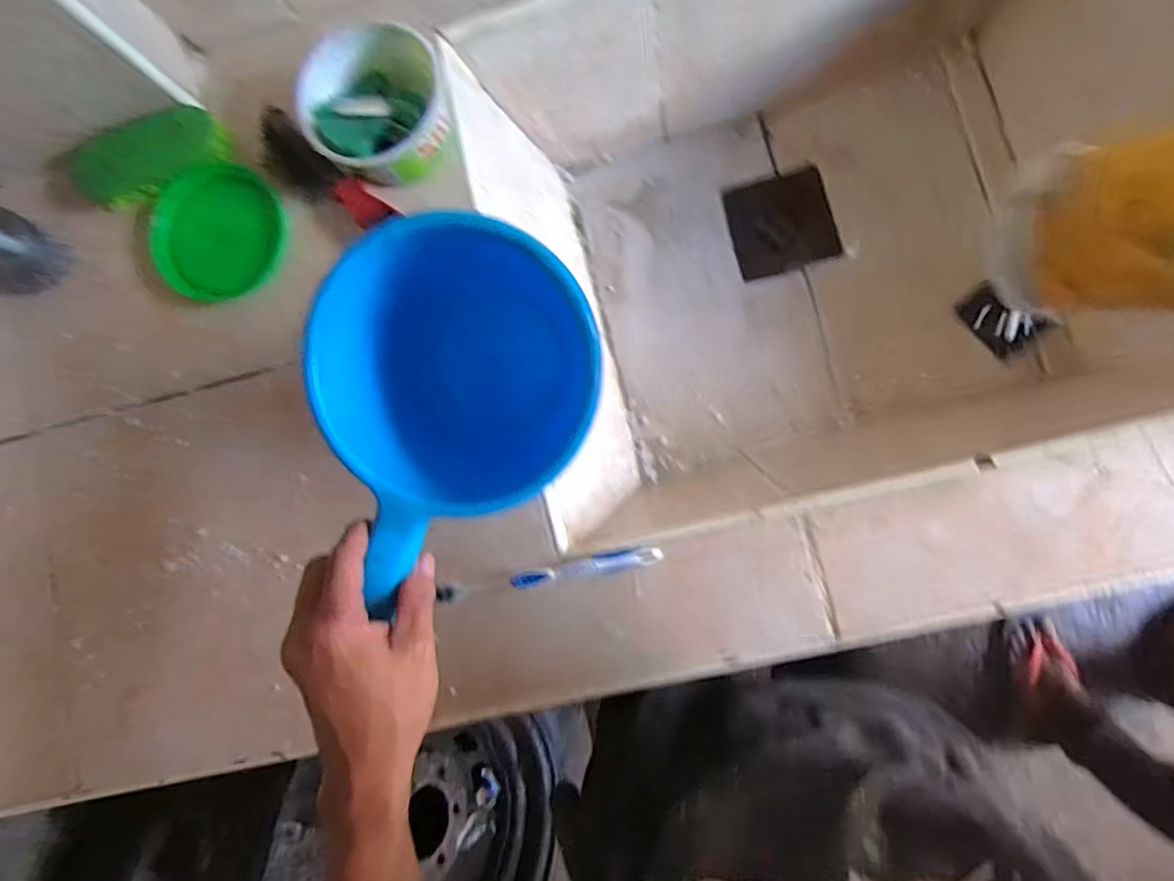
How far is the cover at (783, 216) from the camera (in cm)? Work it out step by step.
Edges: (730, 238), (831, 208)
Actual span parallel to the image plane ≈ 11.1 cm
Span in pixels = √((831 - 730)² + (238 - 208)²) = 105 px
Focal length ≈ 580 px
Depth = focal length · actual span / span in pixels = 580 · 11.1 / 105 = 61.3 cm
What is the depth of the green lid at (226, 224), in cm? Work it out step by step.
Edges: (217, 161), (217, 304)
Actual span parallel to the image plane ≈ 11.9 cm
Span in pixels = 304 - 161 = 143 px
Depth = focal length · actual span / span in pixels = 580 · 11.9 / 143 = 48.3 cm
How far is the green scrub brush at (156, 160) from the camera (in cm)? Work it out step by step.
Edges: (75, 189), (215, 119)
Actual span parallel to the image plane ≈ 13.1 cm
Span in pixels = √((215 - 75)² + (189 - 119)²) = 157 px
Depth = focal length · actual span / span in pixels = 580 · 13.1 / 157 = 48.4 cm
